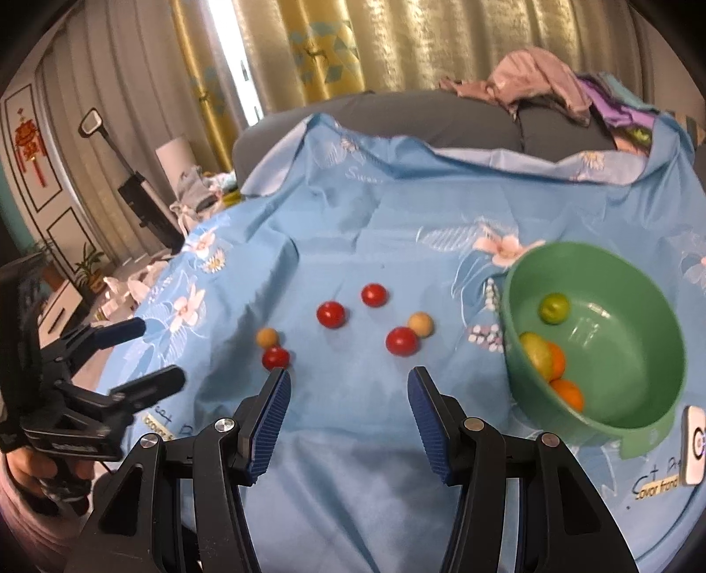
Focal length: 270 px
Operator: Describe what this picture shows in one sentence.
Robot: Black gripper jaws face a blue floral cloth on which small red and tan round objects lie beside a green bowl holding green, yellowish and orange fruit.
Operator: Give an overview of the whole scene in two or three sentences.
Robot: A blue cloth with a floral pattern is spread out in a room, with four red round fruits and two tan balls scattered on it and a green bowl of fruit on the right. Black gripper jaws reach in from the bottom, and another black gripper is at the left with a person's hand near it. Behind the cloth are a dark grey sofa back with a pile of clothes on it, gold and grey curtains, and a red hanging ornament on the left.
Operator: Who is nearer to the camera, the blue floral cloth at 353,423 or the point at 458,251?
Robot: the blue floral cloth at 353,423
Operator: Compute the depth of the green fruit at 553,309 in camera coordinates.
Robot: 0.220 metres
